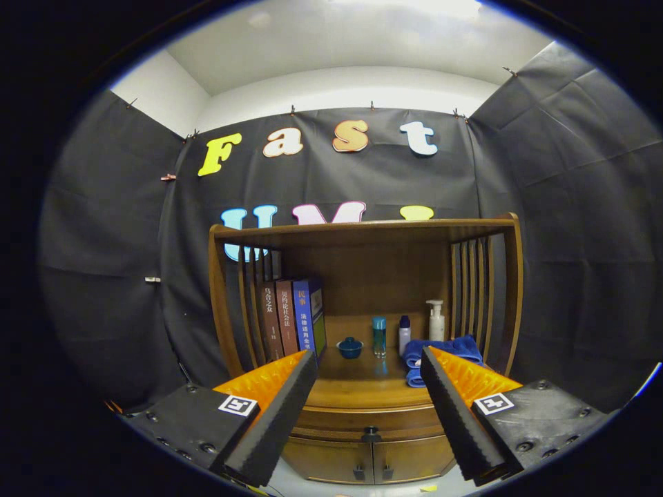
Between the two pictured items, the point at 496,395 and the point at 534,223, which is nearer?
the point at 496,395

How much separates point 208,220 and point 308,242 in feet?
2.772

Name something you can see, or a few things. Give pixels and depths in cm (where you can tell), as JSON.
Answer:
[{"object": "small white bottle", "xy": [405, 335], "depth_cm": 53.3}, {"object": "small dark knob", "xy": [371, 435]}, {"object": "shelf roof", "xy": [364, 231], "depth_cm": 37.2}, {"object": "small blue lidded bowl", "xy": [349, 347], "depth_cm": 55.2}, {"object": "pump bottle", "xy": [436, 320], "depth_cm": 53.0}, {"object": "folded blue towel", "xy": [465, 347], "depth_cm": 39.9}]

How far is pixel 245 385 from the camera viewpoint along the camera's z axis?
89mm

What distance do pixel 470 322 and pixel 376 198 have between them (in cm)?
75.9

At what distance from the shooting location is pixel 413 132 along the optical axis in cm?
107.7

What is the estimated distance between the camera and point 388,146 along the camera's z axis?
107.1 centimetres

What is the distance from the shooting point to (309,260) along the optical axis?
27.84 inches

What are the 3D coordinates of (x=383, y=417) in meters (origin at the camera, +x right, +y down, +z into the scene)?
(0.076, 0.346, 0.285)

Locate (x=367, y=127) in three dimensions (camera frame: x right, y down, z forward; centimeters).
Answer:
(17.0, -79.6, 110.5)

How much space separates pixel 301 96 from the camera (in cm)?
125.0

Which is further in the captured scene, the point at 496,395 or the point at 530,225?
the point at 530,225

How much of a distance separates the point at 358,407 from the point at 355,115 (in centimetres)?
150.1

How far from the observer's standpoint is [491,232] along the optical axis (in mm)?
372

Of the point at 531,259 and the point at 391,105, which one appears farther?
the point at 391,105

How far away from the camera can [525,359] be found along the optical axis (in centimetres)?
58.8

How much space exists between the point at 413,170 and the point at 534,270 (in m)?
0.812

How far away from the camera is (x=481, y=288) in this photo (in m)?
0.415
